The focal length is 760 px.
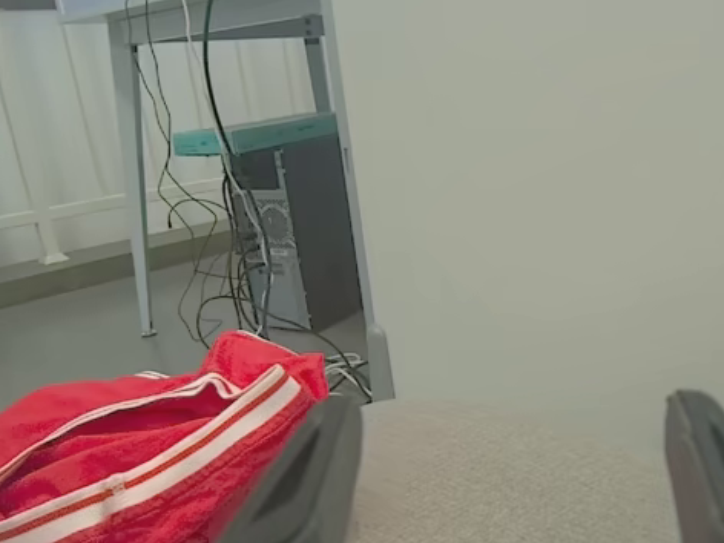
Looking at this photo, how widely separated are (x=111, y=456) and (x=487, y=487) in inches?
7.74

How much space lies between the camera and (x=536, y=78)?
30.65 inches

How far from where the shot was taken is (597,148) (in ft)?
2.426

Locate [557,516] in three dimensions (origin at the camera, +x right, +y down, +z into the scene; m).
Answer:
(0.102, 0.128, 0.385)

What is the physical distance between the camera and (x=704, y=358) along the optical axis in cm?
69.7

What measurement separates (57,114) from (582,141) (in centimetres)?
189.4

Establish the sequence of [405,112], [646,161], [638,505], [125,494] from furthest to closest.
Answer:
[405,112] > [646,161] > [638,505] > [125,494]

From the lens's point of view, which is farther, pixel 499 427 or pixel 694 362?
pixel 694 362

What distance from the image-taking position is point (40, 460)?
37.8 cm

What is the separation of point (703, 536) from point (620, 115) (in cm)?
68.9

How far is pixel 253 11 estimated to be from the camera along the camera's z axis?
1.155 metres

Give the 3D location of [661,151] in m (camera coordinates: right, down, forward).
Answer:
(0.282, -0.114, 0.681)

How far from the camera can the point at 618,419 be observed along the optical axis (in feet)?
2.625

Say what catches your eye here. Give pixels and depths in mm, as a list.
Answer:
- garment [89,519]: 323 mm

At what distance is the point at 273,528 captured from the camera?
0.082 metres

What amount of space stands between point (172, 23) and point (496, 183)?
0.739 metres

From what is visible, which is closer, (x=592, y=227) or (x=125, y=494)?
(x=125, y=494)

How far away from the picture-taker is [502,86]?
82.0 centimetres
